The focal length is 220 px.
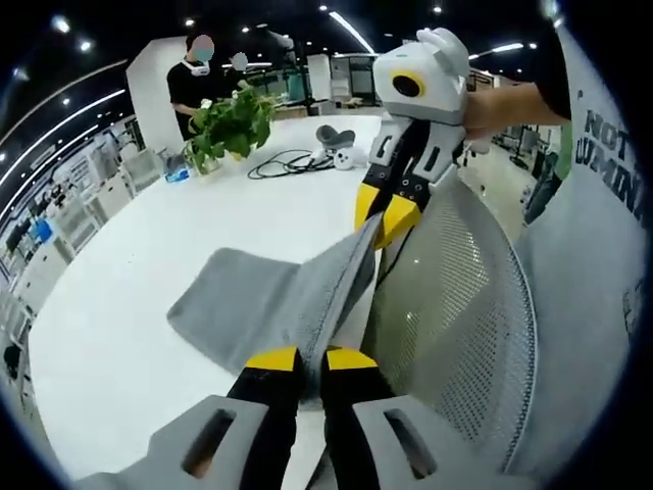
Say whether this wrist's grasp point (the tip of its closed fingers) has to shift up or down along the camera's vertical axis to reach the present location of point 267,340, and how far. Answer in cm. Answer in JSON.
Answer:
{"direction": "down", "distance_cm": 6.8}

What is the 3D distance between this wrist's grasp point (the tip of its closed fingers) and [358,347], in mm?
156

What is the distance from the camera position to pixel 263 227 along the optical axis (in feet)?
1.494

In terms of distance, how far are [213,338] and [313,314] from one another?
0.226 metres

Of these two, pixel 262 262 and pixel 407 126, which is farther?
pixel 262 262

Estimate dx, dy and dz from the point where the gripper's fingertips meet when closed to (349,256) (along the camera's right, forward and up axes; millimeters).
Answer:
(22, 19, 45)

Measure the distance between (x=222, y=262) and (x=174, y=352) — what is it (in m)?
0.185

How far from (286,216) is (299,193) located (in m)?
0.105

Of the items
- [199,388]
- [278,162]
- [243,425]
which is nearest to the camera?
[243,425]

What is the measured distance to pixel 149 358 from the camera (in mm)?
235

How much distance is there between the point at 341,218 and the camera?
1.485 ft

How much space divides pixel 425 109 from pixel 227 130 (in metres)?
0.677

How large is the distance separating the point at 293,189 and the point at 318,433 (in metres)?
0.542

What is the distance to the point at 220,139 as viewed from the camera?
24.31 inches

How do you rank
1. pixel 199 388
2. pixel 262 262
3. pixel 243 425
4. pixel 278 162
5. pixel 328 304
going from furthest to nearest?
1. pixel 278 162
2. pixel 262 262
3. pixel 199 388
4. pixel 328 304
5. pixel 243 425

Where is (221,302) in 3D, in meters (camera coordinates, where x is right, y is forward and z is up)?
(-0.155, 0.310, -0.086)

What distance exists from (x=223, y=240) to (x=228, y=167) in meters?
0.508

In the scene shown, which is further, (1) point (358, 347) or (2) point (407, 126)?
(1) point (358, 347)

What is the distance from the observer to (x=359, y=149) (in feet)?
2.555

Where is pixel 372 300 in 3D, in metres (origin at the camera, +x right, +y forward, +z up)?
(0.077, 0.303, -0.076)

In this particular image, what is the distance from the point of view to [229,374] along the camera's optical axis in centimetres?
23.1

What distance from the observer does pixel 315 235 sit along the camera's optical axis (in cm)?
42.0

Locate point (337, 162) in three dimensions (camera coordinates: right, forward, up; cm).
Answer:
(5.3, 63.5, 26.5)

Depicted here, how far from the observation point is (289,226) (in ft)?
1.475

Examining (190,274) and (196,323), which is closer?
(196,323)

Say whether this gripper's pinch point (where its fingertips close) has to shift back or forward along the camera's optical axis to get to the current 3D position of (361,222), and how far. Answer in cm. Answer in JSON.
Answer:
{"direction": "forward", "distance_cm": 5.7}

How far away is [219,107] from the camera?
22.40 inches
